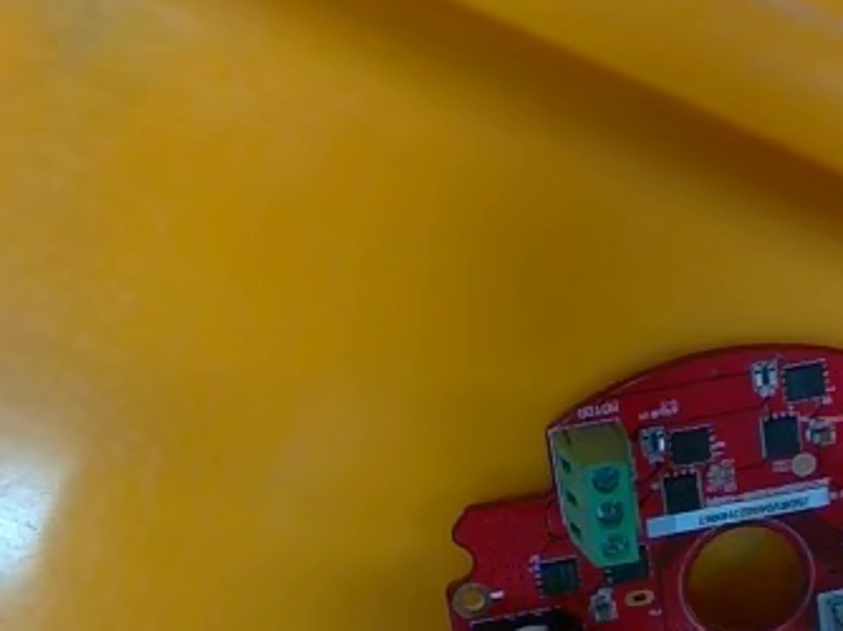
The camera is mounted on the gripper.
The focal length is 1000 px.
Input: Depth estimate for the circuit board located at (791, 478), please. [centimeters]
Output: 15.0 centimeters
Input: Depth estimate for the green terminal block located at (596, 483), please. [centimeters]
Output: 13.4 centimeters
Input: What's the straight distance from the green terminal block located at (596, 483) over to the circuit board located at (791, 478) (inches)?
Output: 1.4 inches
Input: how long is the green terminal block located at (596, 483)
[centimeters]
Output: 2.0 centimeters
